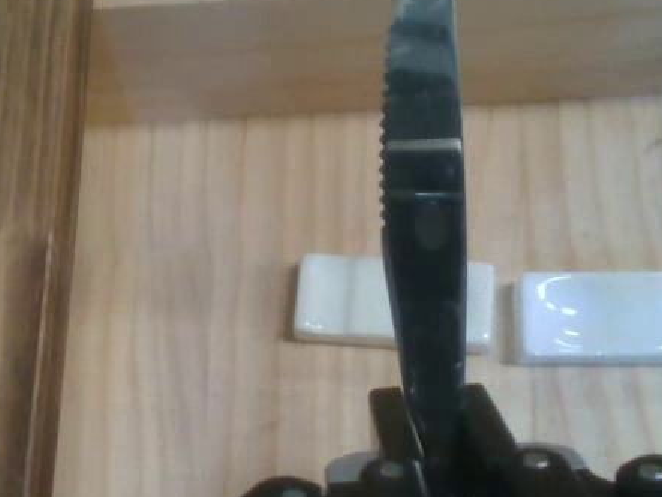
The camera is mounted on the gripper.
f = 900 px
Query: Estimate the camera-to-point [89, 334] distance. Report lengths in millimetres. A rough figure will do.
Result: 374 mm
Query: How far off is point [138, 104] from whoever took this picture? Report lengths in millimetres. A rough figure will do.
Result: 383 mm
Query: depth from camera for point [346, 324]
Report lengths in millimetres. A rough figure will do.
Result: 357 mm
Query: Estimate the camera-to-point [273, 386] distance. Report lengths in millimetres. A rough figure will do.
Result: 362 mm
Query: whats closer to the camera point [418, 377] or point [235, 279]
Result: Point [418, 377]
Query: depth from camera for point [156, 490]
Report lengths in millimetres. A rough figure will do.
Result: 355 mm
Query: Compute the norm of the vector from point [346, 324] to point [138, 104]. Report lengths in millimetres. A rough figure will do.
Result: 129 mm
